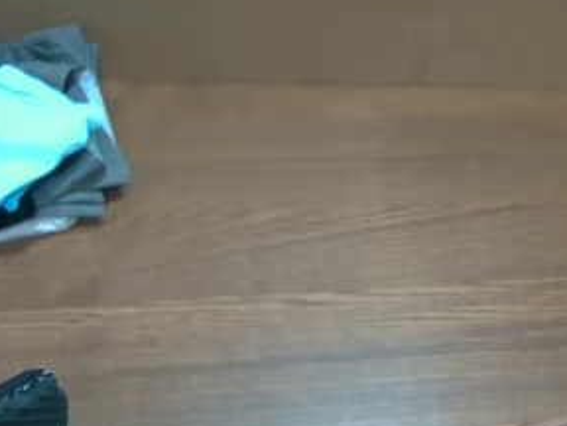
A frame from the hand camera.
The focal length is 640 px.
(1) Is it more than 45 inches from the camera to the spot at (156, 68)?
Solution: no
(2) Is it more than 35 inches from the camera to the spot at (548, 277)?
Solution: no
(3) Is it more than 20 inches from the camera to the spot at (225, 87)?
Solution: yes
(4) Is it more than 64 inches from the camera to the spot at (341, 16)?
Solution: no
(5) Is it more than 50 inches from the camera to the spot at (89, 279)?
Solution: no
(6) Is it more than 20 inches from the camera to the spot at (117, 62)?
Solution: yes
